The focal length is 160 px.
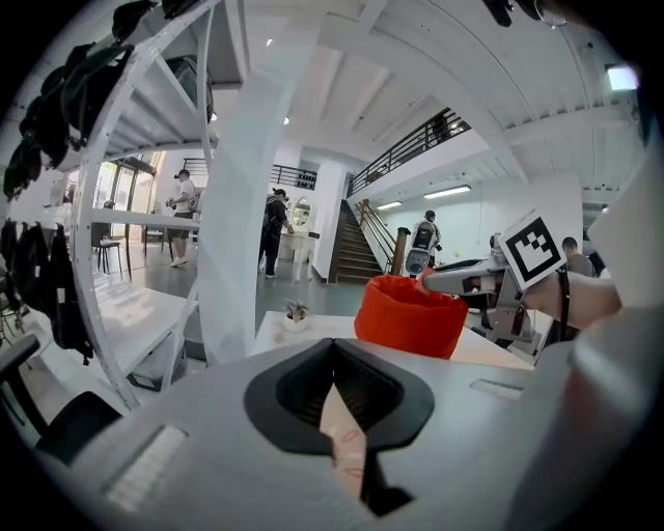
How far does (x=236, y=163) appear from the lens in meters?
0.501

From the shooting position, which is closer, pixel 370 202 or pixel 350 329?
pixel 350 329

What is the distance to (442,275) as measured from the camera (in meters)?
0.193

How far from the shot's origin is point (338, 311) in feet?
6.074

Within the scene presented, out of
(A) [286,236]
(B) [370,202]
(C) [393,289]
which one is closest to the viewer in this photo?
(C) [393,289]

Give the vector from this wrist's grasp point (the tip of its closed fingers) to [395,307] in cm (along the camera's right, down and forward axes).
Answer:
(7.8, 0.5, 8.4)

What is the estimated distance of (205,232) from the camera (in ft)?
1.704

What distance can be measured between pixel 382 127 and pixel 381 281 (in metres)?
6.515

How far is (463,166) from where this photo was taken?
1.886m

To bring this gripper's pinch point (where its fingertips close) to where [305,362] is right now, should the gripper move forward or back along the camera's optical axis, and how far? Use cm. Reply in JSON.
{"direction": "back", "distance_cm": 3.6}

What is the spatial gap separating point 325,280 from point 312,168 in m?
4.972

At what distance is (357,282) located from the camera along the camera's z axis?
3.204m

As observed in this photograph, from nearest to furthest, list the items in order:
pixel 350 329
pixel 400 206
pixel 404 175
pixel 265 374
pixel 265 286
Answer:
pixel 265 374, pixel 350 329, pixel 265 286, pixel 404 175, pixel 400 206

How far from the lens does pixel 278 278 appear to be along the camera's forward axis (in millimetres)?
2654

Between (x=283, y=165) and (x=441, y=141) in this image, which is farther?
(x=283, y=165)

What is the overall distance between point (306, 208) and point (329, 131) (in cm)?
404.4

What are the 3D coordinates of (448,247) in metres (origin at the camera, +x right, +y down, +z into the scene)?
(2.656, -0.362, 3.026)

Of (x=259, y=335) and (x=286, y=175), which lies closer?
(x=259, y=335)

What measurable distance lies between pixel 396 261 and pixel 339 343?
3.309 m

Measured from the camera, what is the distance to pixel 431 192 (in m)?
3.165

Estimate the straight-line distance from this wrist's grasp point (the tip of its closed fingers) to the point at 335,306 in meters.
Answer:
1.932

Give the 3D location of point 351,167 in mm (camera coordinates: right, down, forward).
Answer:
(807, -3776, 5557)

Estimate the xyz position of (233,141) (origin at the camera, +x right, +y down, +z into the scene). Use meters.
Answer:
(-0.392, -0.496, 0.478)

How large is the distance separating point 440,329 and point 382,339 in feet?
0.264

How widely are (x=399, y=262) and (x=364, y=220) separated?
7.104ft

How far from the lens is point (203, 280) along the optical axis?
545mm

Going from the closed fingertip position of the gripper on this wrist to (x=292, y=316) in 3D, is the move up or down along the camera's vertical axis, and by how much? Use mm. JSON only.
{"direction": "down", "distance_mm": 88}
